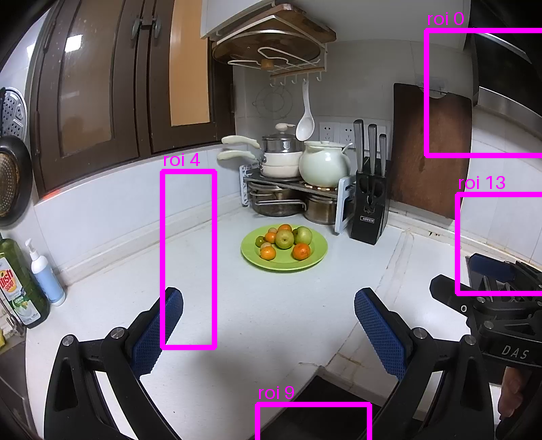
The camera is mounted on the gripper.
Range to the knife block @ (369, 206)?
Roughly 513 millimetres.
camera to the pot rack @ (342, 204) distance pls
Roughly 543 millimetres.
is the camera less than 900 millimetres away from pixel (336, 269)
Yep.
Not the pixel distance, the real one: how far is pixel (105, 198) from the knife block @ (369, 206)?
Roughly 728 millimetres.
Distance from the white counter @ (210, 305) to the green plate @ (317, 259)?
Roughly 254 millimetres.
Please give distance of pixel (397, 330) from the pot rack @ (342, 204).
Roughly 510 millimetres.
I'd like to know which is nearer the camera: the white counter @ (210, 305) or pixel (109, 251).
The white counter @ (210, 305).
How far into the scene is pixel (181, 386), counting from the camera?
Roughly 215 millimetres.
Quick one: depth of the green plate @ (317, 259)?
Roughly 465 millimetres.
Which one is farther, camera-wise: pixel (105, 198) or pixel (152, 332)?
Pixel (105, 198).
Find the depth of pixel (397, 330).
Roughly 68 millimetres.
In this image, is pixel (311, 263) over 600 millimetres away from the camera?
Nope.
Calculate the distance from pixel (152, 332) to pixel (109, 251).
Roughly 570 millimetres.
